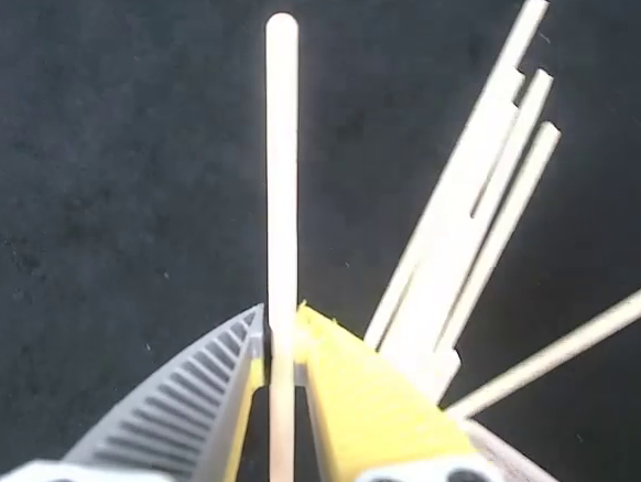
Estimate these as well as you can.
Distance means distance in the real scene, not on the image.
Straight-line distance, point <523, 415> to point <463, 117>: 16.2 cm.
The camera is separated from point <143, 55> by 22.4 cm.
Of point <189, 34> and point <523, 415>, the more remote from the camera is point <523, 415>.
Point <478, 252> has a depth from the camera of 26.1 cm.
